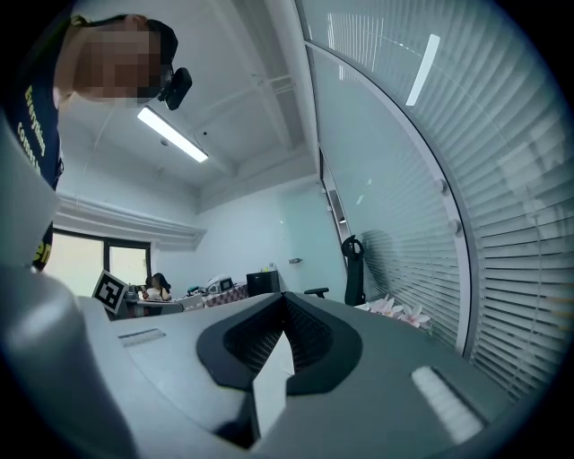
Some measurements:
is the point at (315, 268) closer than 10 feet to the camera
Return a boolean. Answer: true
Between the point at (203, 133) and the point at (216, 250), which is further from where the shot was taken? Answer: point at (216, 250)
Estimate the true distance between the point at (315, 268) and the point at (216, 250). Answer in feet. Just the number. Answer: 7.1
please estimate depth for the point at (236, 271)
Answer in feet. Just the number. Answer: 8.5
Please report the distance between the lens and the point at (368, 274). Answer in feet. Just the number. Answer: 3.2
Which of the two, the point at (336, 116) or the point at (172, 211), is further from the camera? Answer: point at (172, 211)
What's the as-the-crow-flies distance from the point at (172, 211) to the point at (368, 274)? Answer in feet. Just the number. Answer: 12.4
